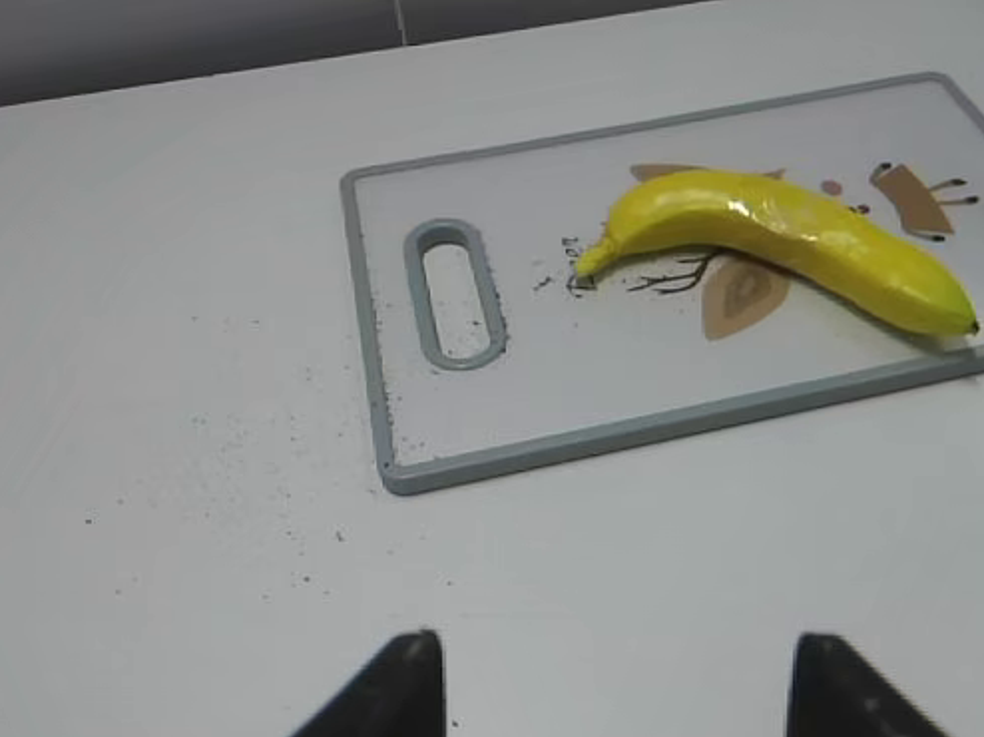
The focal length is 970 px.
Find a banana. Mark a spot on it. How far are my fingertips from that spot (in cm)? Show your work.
Where the fingertips would meet: pixel (616, 712), depth ≈ 12.0 cm
Banana: pixel (767, 218), depth ≈ 44.9 cm
Forward = object depth − fingertip depth = 44.9 − 12.0 = 32.9 cm
Right of the fingertips ≈ 7.5 cm
Down from the fingertips ≈ -13.8 cm
Distance = √(forward² + right² + down²) = √(32.9² + 7.5² + (-13.8)²) = 36.5 cm
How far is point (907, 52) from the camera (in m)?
0.59
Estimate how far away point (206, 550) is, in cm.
38.7
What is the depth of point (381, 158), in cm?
54.9
